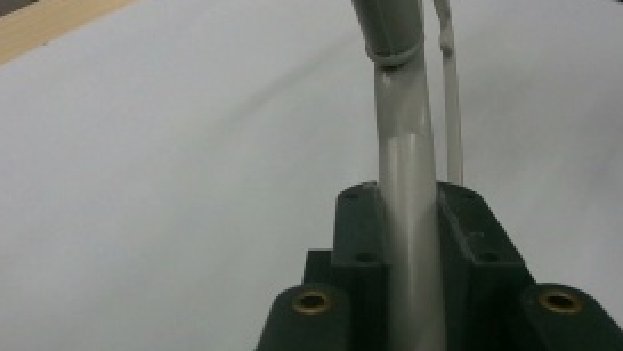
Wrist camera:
(1) What distance separates the spot at [128, 263] from the camera? Answer in a sentence.
Solution: It's 29 centimetres away.
(2) What distance separates the spot at [197, 197] from the camera? Answer in a sentence.
Solution: It's 32 centimetres away.
(3) What distance separates the spot at [26, 272] from the camera? Answer in a sentence.
Solution: It's 29 centimetres away.
(4) What distance separates the spot at [192, 343] from the camera? Answer in a sentence.
Solution: It's 26 centimetres away.
(5) What distance separates the spot at [254, 5] from the camera? Answer in a sentence.
Solution: It's 47 centimetres away.
(6) What distance separates the spot at [521, 153] from the camera? Answer in a sentence.
Solution: It's 35 centimetres away.
(7) Is the camera more than 40 centimetres away from the spot at [195, 283]? Return a boolean.
Solution: False
(8) Could you work out the distance between the spot at [254, 5] and the spot at [197, 197]? Tell me briefly.
Solution: 22 centimetres or so.
